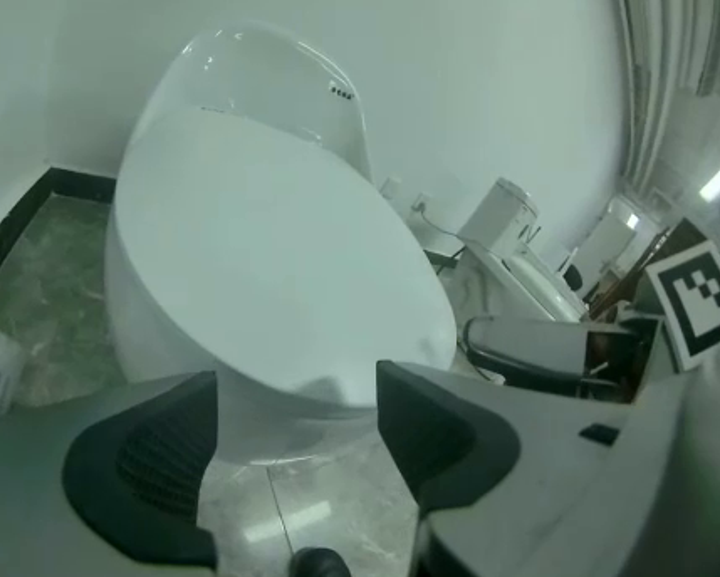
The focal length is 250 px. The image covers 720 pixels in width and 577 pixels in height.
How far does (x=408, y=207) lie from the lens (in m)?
1.167

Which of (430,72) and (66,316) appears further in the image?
(430,72)

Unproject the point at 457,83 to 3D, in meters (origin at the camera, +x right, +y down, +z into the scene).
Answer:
(0.426, -0.770, 0.803)

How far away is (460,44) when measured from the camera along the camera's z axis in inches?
26.95

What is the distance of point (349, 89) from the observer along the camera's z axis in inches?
15.86

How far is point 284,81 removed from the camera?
0.330 meters

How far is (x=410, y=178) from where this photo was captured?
1.043 metres

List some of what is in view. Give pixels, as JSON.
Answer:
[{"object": "lid", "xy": [264, 257]}]

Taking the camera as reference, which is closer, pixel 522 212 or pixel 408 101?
pixel 408 101

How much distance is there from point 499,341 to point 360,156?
0.426 meters

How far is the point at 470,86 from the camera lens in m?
0.838

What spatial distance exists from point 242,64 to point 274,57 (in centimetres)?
6.0

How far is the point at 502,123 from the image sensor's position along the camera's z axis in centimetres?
107.1

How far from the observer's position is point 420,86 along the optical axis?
0.749m

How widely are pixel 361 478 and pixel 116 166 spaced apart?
1.025m

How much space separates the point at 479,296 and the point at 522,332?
109.6 centimetres

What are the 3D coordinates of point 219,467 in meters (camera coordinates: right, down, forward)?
(-0.226, 0.328, 0.364)

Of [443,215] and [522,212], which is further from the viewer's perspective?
[443,215]
